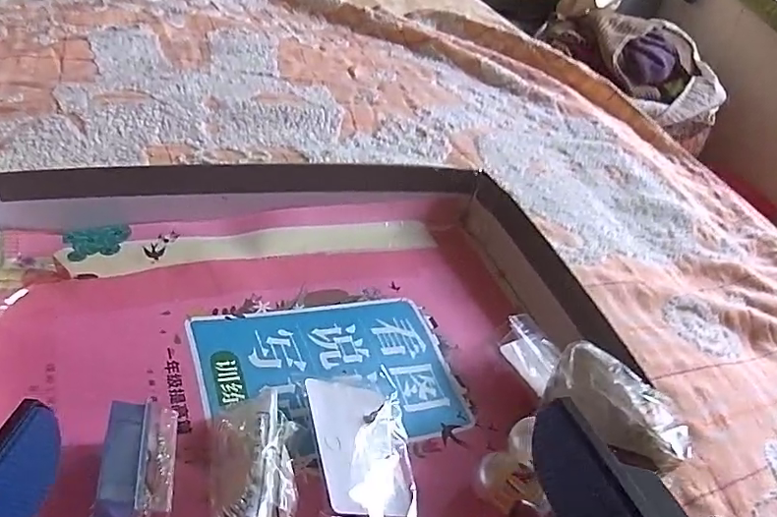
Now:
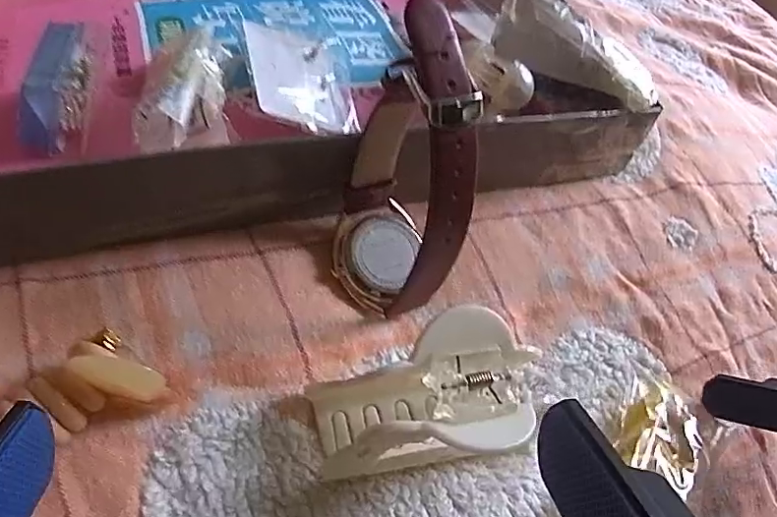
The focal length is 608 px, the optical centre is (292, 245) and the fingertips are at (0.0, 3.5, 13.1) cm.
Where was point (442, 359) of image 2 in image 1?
out of view
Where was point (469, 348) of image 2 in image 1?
out of view
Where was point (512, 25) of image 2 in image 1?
[567, 387]
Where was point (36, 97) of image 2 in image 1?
[115, 508]
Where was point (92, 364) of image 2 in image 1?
out of view
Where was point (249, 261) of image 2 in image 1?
out of view
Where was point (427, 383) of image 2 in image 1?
out of view
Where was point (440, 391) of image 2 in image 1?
out of view
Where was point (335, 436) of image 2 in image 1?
out of view
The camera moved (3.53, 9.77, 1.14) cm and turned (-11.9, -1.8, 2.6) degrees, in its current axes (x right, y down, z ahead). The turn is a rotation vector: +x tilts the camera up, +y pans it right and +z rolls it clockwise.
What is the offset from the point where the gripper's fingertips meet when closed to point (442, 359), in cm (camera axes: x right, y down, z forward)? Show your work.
Same point in image 1: out of view, so can't triangulate
Estimated depth ≈ 14.7 cm
Right of the camera ≈ 3.8 cm
Down from the camera ≈ 2.8 cm
From the fingertips = (right, down, depth) - fingertips = (3.8, 2.8, 14.7) - (0.0, 3.5, 13.1) = (3.8, -0.7, 1.6) cm
Between the fingers? no
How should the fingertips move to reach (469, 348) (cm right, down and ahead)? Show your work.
Same point in image 1: out of view, so can't triangulate
Estimated depth ≈ 14.9 cm
Right of the camera ≈ 4.5 cm
Down from the camera ≈ 2.6 cm
From the fingertips = (right, down, depth) - fingertips = (4.5, 2.6, 14.9) - (0.0, 3.5, 13.1) = (4.5, -0.9, 1.8) cm
Between the fingers? no
